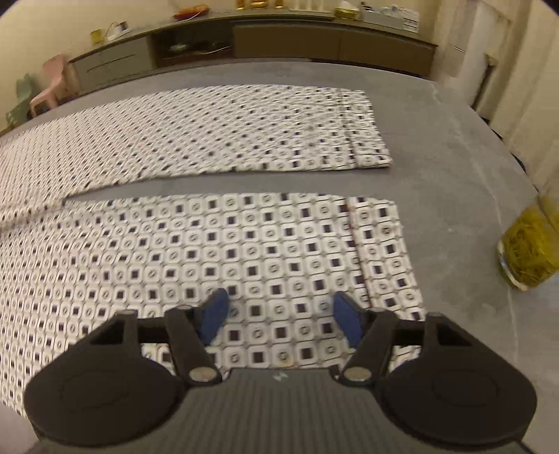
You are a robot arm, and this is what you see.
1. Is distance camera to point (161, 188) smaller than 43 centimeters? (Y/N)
Y
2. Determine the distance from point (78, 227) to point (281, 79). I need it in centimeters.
34.5 centimeters
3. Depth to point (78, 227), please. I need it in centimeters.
19.9 centimeters
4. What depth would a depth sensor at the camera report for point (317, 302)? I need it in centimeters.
16.9 centimeters
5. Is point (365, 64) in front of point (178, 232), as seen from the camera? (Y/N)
N
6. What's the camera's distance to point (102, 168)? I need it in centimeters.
24.2 centimeters
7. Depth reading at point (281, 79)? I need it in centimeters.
35.6 centimeters
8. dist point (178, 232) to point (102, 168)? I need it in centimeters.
15.0 centimeters
